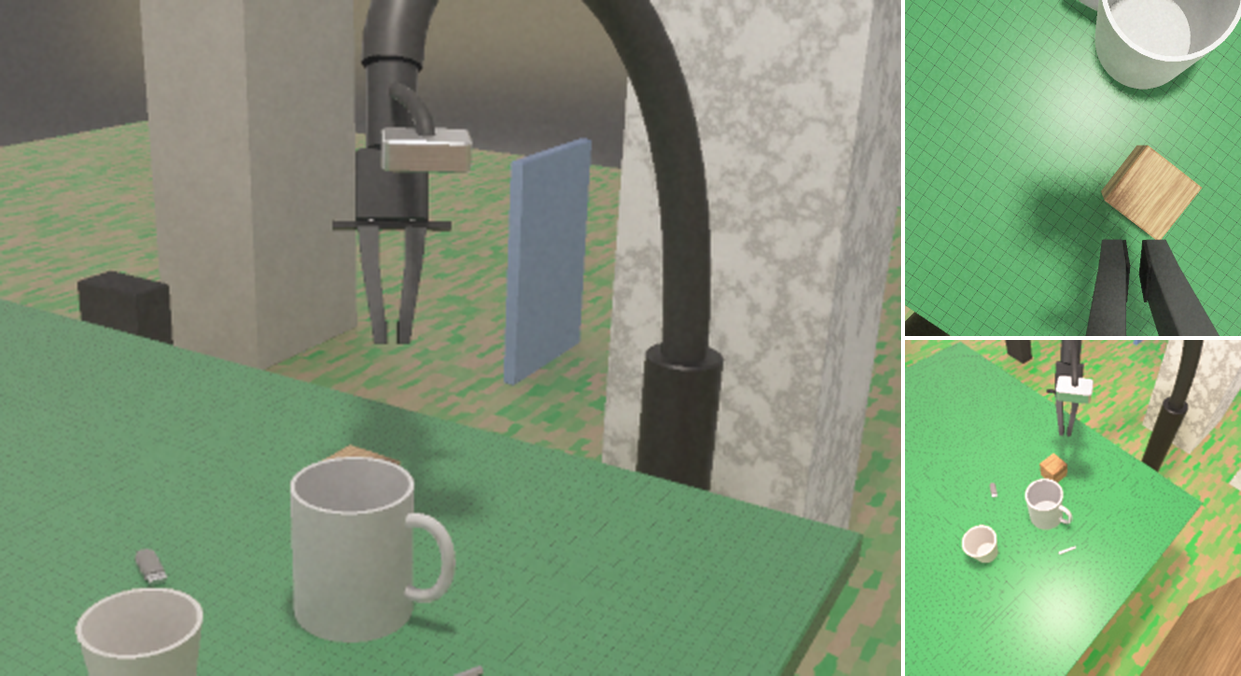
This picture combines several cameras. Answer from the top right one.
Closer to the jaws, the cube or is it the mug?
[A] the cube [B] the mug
A
